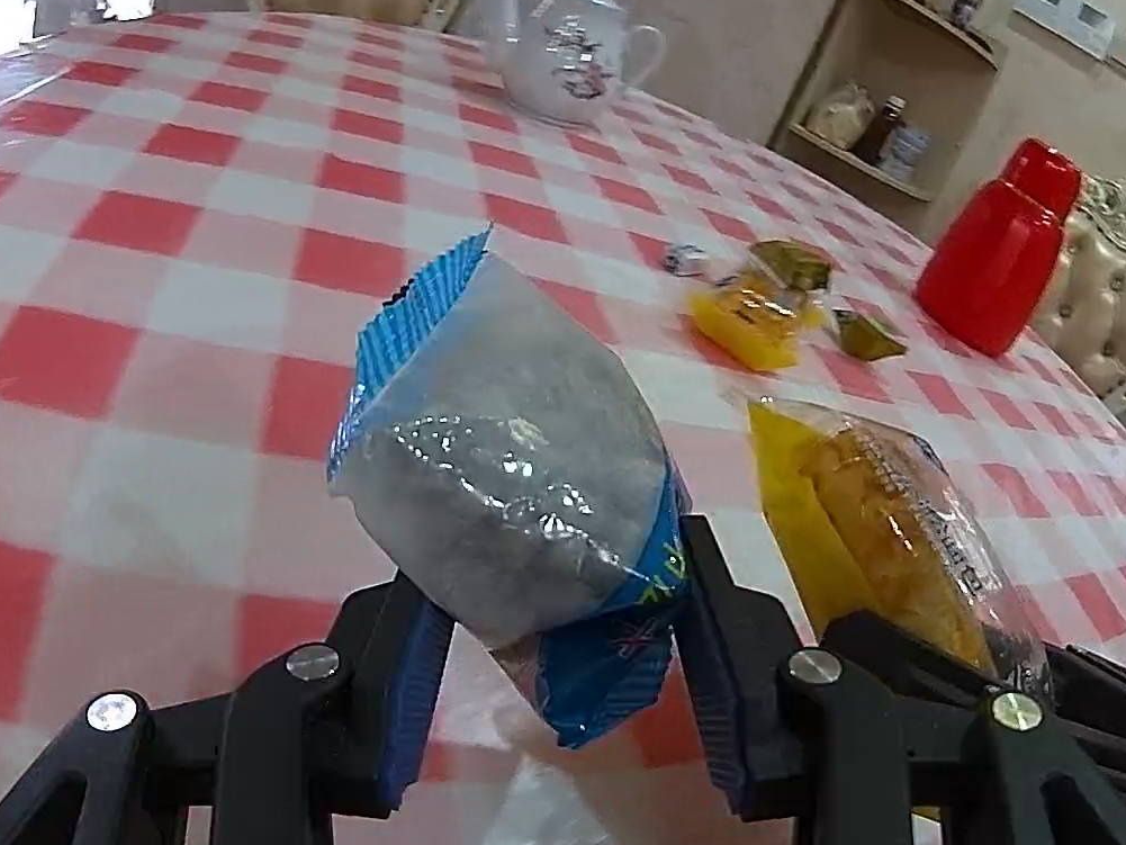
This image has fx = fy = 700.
- What is the true length of the blue packet, not its size in pixels? Give it in cm.
- 6.7 cm
- Tell me how far it is between the white floral teapot at (561, 55) and the blue packet at (500, 451). Give it in cm.
- 62.3 cm
- Which is farther from the spot the photo was taken from, the white floral teapot or the blue packet?
- the white floral teapot
